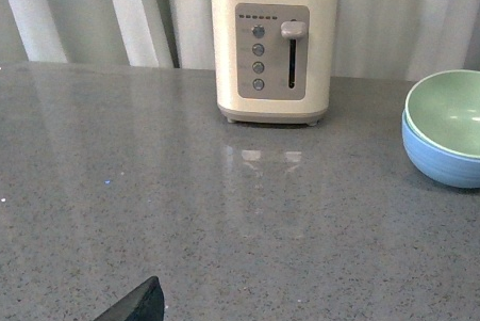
After a 20 cm push forward along its pointing axis, is the end effector still shy of the cream toaster at (274,10)?

yes

Horizontal alignment with the green bowl at (449,112) requires moving which way, left or right?

right

Sideways, where's the cream toaster at (274,10) compared to the fingertips in cm? Leave out the unit. Positive means right.

-3.4

The green bowl at (449,112): how far in front of the fingers, along the direction the hand points in cm? Leave out the unit.

40.1

